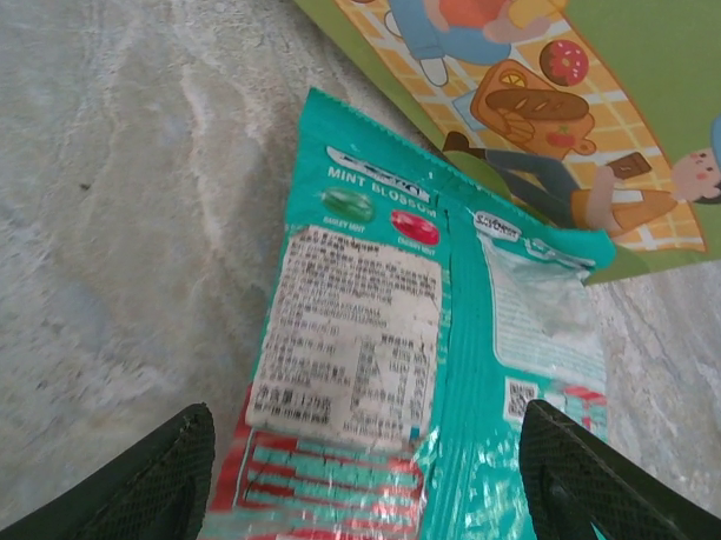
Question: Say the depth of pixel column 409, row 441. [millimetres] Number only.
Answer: 124

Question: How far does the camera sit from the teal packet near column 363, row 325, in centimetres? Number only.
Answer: 13.0

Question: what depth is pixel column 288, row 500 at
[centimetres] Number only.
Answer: 11.3

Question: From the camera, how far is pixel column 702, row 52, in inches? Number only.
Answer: 4.8

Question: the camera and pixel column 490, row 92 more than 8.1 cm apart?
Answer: yes

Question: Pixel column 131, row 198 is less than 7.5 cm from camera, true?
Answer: no

